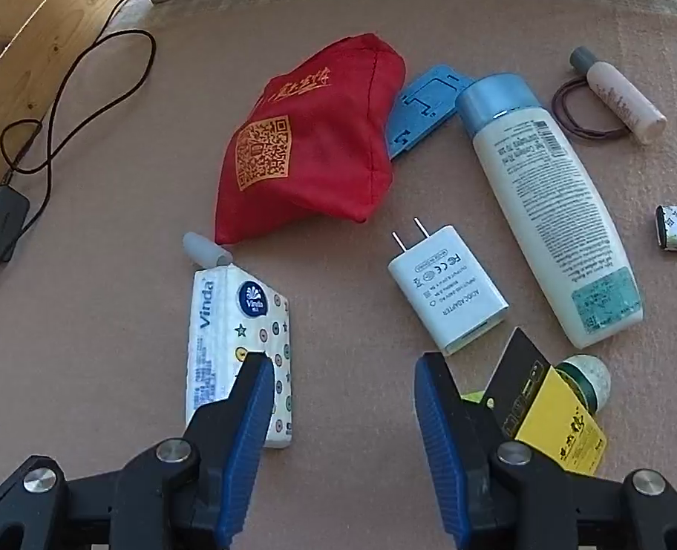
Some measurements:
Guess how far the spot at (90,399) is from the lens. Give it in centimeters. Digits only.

25.8

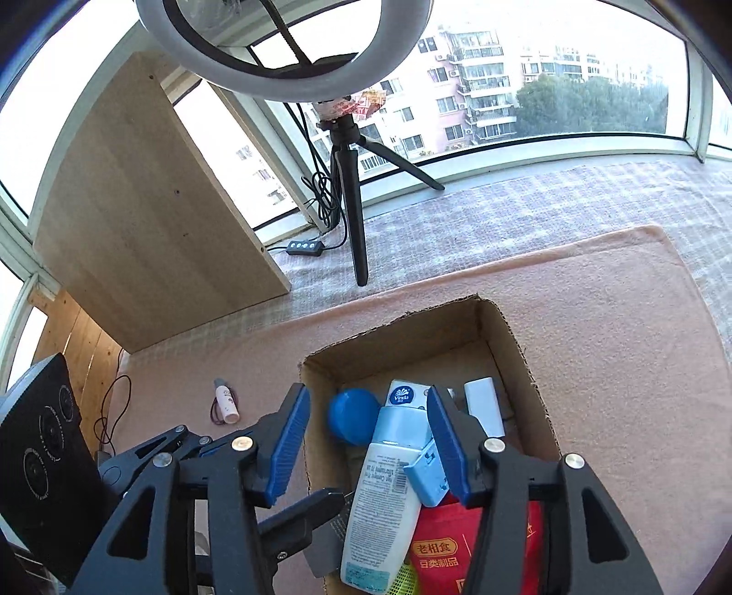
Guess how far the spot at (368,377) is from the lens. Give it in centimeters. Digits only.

27.0

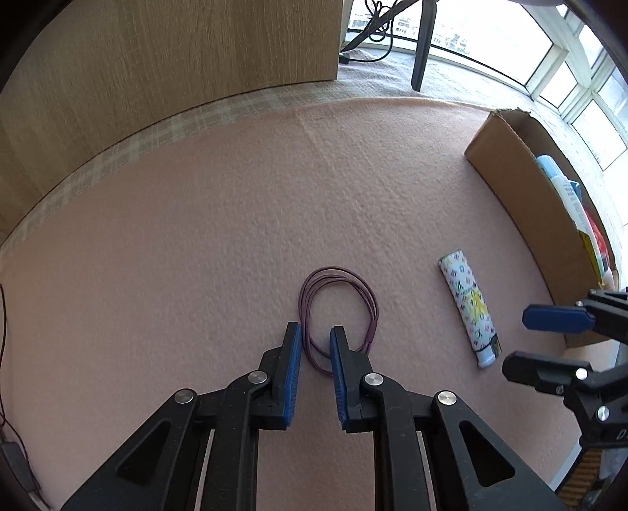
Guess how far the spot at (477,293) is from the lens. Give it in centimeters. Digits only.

13.3

